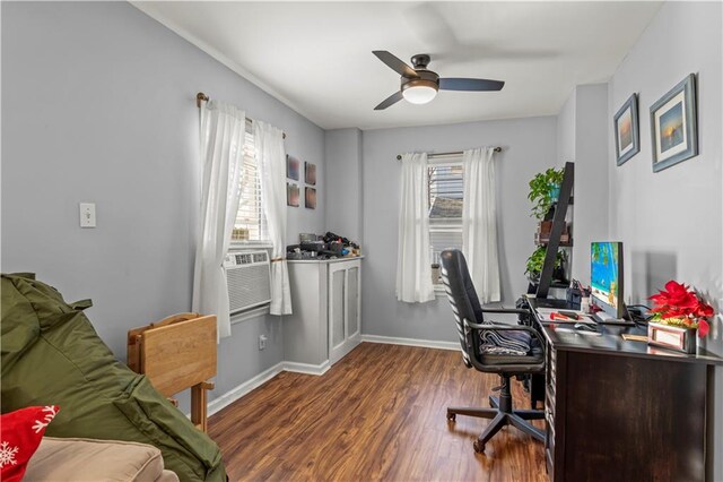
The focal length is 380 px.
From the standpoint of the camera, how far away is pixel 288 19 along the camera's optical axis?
2213 mm

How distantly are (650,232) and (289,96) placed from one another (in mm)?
2923

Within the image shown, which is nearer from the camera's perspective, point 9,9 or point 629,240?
point 9,9

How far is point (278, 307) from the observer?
3.30 meters

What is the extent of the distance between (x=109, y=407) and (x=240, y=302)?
1602 mm

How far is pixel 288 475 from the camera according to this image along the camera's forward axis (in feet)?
6.50

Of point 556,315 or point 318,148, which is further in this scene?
point 318,148

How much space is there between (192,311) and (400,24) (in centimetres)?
219

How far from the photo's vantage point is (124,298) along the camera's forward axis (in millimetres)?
2057

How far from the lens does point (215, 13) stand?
85.3 inches

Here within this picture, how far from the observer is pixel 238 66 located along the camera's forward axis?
9.34 feet

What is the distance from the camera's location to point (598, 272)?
2.32m

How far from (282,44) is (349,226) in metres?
2.29

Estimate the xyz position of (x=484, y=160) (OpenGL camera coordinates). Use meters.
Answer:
(1.29, 0.85, -4.05)

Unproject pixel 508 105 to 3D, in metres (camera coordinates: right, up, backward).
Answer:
(1.41, 1.29, -3.68)

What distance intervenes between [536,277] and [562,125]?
4.95ft

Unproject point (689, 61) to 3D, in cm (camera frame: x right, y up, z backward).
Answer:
(152, 83, -178)

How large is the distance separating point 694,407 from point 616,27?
83.0 inches

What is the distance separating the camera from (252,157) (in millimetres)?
3125

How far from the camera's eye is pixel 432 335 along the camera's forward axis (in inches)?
170

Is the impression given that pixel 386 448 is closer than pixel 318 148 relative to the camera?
Yes

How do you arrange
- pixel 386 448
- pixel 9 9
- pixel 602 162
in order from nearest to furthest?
pixel 9 9 < pixel 386 448 < pixel 602 162

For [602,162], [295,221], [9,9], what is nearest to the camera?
[9,9]
